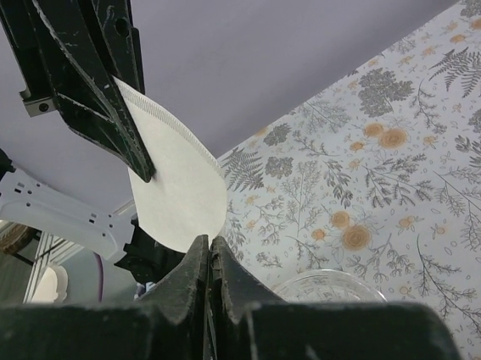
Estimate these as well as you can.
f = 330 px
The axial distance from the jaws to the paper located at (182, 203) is 0.034 metres.
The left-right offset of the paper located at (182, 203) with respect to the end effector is 0.014 metres left.
